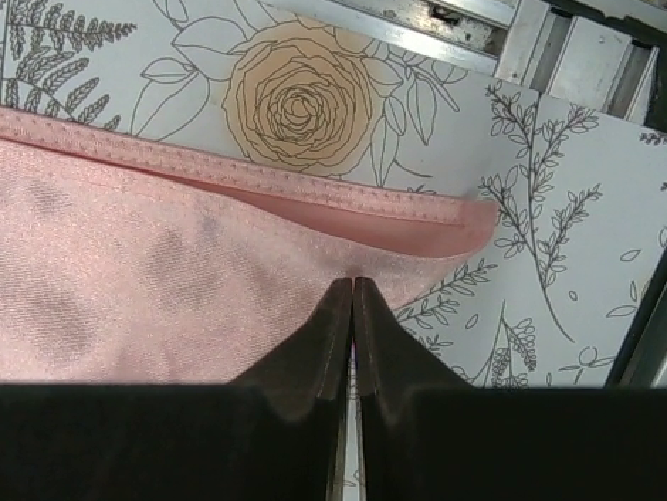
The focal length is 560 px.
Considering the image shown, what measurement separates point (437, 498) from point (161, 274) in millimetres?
132

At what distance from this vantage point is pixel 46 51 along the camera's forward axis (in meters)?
0.135

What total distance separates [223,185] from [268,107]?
0.078ft

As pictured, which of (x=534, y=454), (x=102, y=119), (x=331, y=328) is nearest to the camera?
(x=534, y=454)

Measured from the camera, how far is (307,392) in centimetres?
7.8

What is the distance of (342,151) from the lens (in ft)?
0.495

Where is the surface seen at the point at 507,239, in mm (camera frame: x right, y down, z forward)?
(52, -3, 165)

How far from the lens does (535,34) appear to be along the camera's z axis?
0.536 ft

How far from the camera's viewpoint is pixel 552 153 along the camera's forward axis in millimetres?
158

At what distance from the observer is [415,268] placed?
159mm

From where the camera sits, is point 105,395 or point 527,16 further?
point 527,16

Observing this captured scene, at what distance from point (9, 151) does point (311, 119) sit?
7.5 centimetres

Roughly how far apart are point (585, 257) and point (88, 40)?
15.2cm

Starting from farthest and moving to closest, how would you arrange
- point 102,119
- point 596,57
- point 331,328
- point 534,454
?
1. point 596,57
2. point 102,119
3. point 331,328
4. point 534,454

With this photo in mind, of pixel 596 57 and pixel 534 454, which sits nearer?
pixel 534 454

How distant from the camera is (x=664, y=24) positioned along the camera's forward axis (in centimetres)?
18.2

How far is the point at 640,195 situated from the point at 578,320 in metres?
0.044

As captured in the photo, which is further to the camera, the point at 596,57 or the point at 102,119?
the point at 596,57

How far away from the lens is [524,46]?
6.45 inches

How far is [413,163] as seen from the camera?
15.4cm

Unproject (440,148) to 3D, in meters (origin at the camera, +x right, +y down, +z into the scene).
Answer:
(0.030, -0.029, 0.154)

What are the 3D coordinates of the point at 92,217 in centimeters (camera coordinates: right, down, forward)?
(-6.2, -0.8, 14.5)

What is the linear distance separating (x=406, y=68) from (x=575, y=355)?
0.356ft
